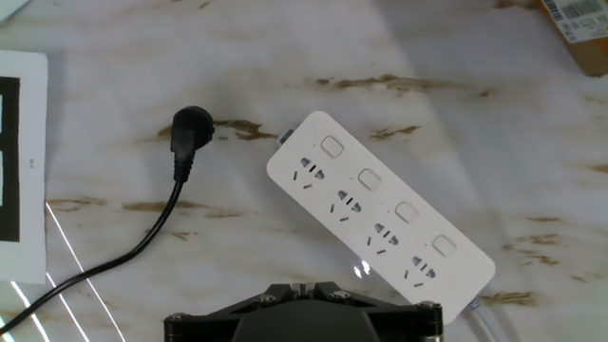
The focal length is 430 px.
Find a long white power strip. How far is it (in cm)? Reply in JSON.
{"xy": [330, 174], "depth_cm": 36.1}
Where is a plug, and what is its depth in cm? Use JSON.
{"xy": [193, 129], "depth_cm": 34.6}
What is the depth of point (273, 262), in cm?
39.5
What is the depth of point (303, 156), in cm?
36.1
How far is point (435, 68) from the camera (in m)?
0.382
